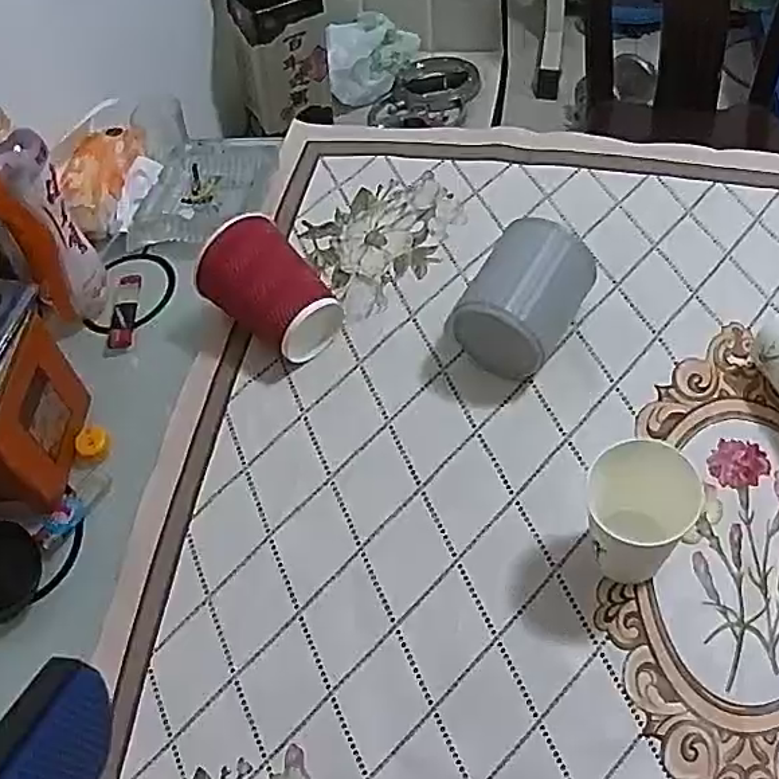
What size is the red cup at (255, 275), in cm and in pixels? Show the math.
Real size ≈ 12.9 cm
Edge pixels: (214, 234), (325, 345)
Apparent size = √((325 - 214)² + (345 - 234)²) = 157 px
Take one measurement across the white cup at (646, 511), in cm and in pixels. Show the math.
Real size ≈ 7.0 cm
Edge pixels: (588, 511), (701, 511)
Apparent size = 701 - 588 = 113 px
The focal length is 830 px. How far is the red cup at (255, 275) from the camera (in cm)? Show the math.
Depth = focal length × real size / apparent size = 830 × 12.9 / 157 = 68.2 cm
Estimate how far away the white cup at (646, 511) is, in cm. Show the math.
Depth = focal length × real size / apparent size = 830 × 7.0 / 113 = 51.4 cm
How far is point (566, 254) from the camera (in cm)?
61.9
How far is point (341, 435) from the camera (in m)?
0.63
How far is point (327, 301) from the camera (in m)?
0.64
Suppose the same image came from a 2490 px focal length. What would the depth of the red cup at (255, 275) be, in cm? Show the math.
Depth = focal length × real size / apparent size = 2490 × 12.9 / 157 = 204.6 cm
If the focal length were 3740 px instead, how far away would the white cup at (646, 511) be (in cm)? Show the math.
Depth = focal length × real size / apparent size = 3740 × 7.0 / 113 = 231.7 cm
